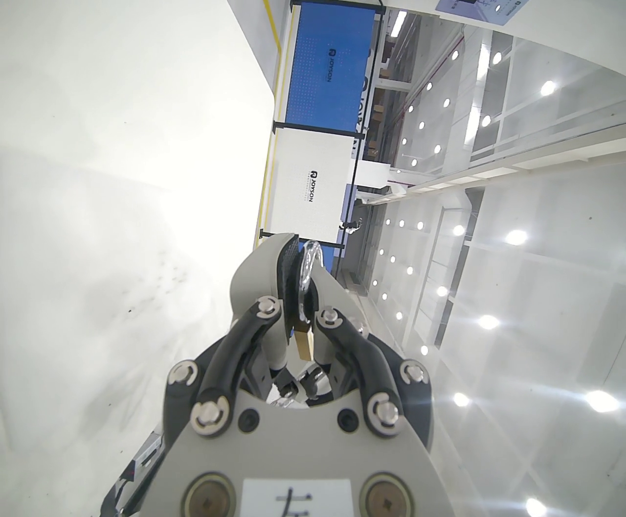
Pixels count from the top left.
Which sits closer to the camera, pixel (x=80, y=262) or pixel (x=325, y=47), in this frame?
Pixel (x=80, y=262).
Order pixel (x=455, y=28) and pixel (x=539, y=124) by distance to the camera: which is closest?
Pixel (x=539, y=124).
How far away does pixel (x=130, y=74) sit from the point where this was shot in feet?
0.6 ft.
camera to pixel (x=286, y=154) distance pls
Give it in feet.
10.0 ft.
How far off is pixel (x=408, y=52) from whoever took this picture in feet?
19.0 ft.
